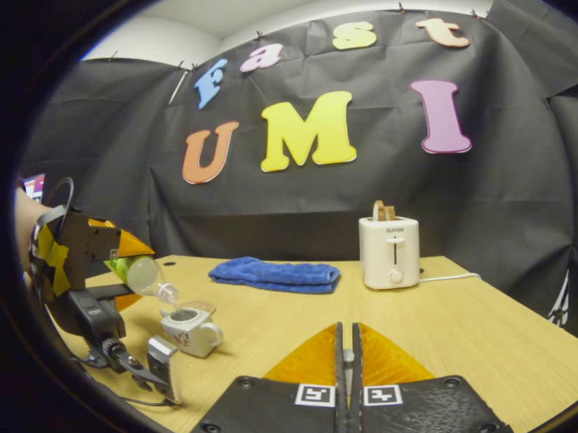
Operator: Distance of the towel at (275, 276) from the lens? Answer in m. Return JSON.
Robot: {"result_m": 0.519}
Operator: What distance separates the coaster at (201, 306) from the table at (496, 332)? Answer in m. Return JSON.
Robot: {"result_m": 0.522}
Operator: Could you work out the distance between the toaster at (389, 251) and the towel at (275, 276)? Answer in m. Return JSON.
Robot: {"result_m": 0.269}
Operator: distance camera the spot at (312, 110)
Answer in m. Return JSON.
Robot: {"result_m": 0.744}
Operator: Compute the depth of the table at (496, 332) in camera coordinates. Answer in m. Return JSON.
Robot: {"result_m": 0.168}
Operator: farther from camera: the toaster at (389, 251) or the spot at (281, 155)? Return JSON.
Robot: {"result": "spot at (281, 155)"}
